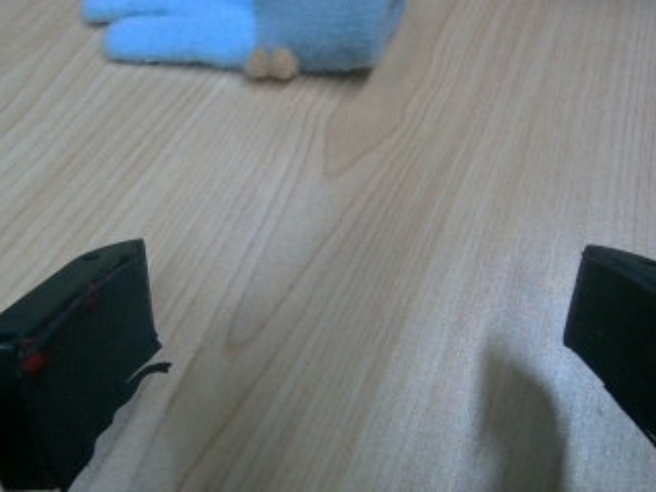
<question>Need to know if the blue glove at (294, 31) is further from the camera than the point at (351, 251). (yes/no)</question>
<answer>yes</answer>
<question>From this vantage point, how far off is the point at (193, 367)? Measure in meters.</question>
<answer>roughly 0.103m</answer>
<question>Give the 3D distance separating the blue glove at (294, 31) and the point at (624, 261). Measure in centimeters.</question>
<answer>roughly 11.9cm</answer>
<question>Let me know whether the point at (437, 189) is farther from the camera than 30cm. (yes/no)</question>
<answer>no</answer>
